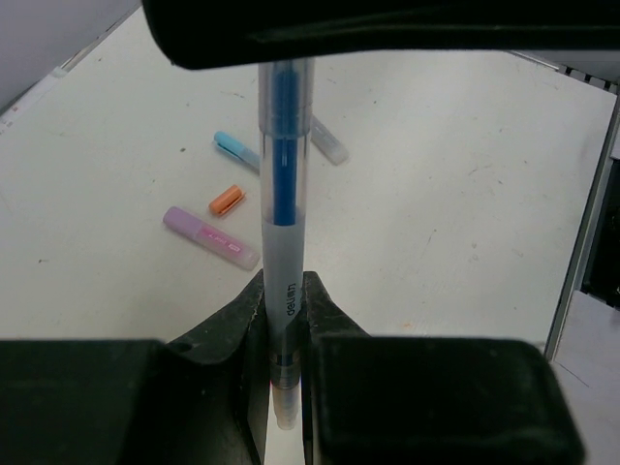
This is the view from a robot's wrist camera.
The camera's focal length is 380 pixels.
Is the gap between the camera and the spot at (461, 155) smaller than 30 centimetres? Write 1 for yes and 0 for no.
0
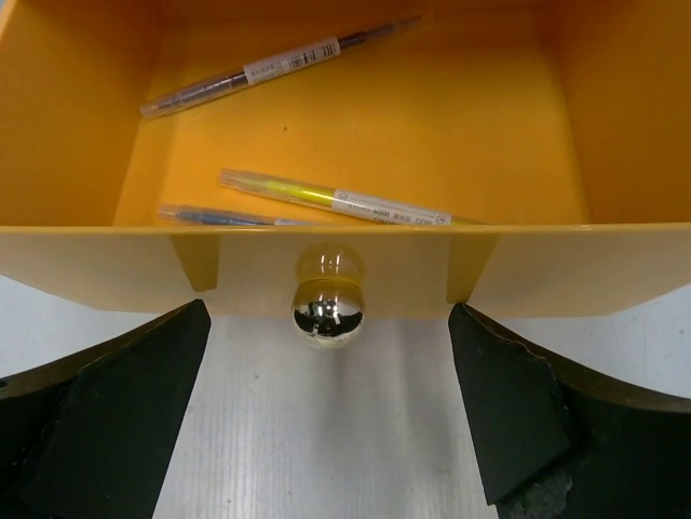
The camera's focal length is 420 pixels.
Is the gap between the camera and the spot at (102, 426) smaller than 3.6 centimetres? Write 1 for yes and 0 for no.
0
